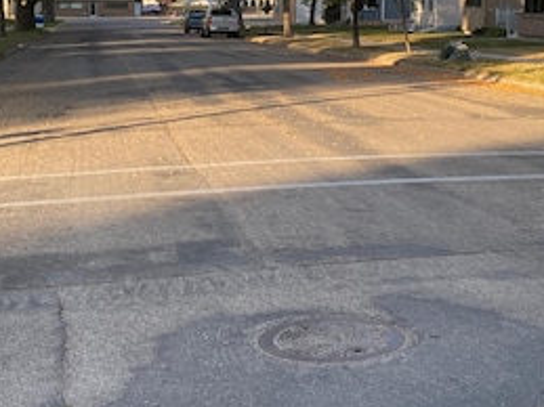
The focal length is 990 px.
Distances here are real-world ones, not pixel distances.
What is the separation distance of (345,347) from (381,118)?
1054 centimetres

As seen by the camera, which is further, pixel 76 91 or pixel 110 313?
pixel 76 91

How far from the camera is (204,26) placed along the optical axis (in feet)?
183

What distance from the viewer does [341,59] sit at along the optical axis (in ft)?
108

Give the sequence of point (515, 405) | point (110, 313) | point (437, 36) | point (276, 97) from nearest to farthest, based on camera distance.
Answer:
point (515, 405)
point (110, 313)
point (276, 97)
point (437, 36)

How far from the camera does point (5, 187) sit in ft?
32.6

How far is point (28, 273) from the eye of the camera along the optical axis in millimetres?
6705

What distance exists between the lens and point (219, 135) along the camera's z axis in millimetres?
13561

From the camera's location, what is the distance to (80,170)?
35.4ft

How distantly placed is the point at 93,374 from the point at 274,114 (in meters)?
11.3

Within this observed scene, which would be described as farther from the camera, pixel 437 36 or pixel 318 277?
pixel 437 36

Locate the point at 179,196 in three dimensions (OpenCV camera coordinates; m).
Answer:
(-0.85, -0.08, 9.27)

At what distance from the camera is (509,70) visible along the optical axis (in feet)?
79.8

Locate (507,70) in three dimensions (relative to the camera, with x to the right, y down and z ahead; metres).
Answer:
(5.89, -3.33, 24.34)

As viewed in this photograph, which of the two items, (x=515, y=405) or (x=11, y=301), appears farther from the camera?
(x=11, y=301)

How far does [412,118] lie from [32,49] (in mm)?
28793

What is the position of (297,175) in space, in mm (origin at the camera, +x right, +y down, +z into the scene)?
(265, -302, 10303)

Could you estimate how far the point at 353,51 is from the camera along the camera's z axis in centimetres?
3597

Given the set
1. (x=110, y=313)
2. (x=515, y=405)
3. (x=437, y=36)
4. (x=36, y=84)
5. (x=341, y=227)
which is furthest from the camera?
(x=437, y=36)

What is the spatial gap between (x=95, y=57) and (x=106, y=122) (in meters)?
18.4

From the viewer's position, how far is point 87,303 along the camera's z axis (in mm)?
6001

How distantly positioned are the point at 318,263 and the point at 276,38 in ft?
138

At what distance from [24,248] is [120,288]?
1.42 meters
